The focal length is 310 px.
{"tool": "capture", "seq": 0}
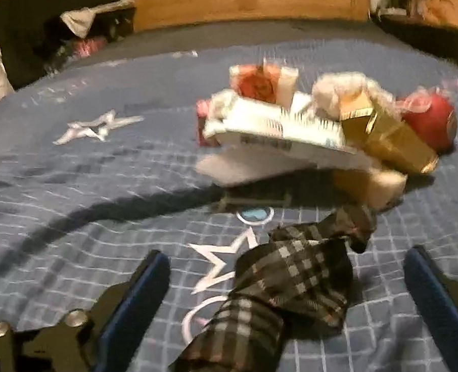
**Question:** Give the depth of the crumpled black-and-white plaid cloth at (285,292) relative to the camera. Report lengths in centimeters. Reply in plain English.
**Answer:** Measured from the camera, the crumpled black-and-white plaid cloth at (285,292) is 13.0 cm away.

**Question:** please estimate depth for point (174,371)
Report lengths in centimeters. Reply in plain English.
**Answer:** The camera is separated from point (174,371) by 11.1 cm.

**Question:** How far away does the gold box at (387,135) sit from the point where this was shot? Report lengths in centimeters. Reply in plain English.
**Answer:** In camera coordinates, the gold box at (387,135) has a depth of 20.8 cm.

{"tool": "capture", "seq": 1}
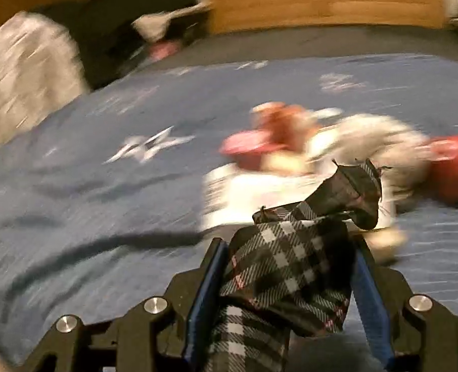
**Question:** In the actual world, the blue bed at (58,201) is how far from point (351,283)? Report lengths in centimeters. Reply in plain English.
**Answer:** Taking depth into account, the blue bed at (58,201) and point (351,283) are 40.5 cm apart.

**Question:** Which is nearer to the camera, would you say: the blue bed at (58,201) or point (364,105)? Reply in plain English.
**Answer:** Of the blue bed at (58,201) and point (364,105), the lower depth value goes to the blue bed at (58,201).

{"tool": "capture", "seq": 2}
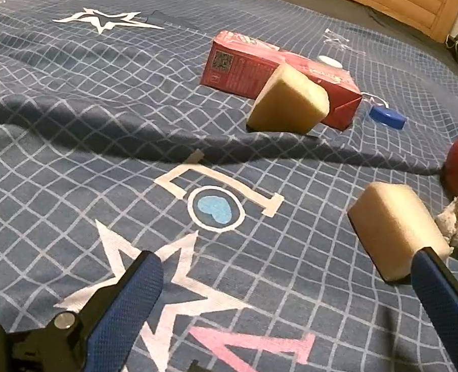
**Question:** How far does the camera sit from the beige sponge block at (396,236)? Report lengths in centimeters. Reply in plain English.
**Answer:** The range from the camera to the beige sponge block at (396,236) is 13.4 cm.

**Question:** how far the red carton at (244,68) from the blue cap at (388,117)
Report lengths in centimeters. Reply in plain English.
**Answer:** Going straight from the red carton at (244,68) to the blue cap at (388,117) covers 15.5 cm.

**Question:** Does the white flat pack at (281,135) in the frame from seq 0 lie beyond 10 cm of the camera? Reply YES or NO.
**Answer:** YES

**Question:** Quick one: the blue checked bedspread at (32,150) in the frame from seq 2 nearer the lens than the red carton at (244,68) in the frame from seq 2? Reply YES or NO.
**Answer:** YES

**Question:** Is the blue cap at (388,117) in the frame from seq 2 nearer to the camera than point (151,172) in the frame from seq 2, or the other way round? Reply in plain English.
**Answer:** Comparing how far point (151,172) in the frame from seq 2 and the blue cap at (388,117) in the frame from seq 2 are from the camera, the nearer is point (151,172) in the frame from seq 2.

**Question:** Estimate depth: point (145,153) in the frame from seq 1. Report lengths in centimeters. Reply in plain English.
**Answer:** The camera is separated from point (145,153) in the frame from seq 1 by 46.9 cm.

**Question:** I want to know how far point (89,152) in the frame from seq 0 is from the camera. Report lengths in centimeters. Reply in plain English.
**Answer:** Measured from the camera, point (89,152) in the frame from seq 0 is 34.0 cm away.

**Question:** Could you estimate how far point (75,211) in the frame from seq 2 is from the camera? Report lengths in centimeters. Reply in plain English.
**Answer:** The camera sees point (75,211) in the frame from seq 2 at a depth of 12.1 cm.

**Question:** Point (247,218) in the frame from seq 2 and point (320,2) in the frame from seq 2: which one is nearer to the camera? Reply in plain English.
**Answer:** For point (247,218) in the frame from seq 2 versus point (320,2) in the frame from seq 2, closer to the camera is point (247,218) in the frame from seq 2.

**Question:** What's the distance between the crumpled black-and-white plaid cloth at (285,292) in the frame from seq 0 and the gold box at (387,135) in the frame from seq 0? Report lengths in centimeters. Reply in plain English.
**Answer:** As the crow flies, the crumpled black-and-white plaid cloth at (285,292) in the frame from seq 0 to the gold box at (387,135) in the frame from seq 0 is 14.9 cm.

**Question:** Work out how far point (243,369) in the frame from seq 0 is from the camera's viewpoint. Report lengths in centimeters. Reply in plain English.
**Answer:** As far as I can tell, point (243,369) in the frame from seq 0 is 10.1 cm from the camera.

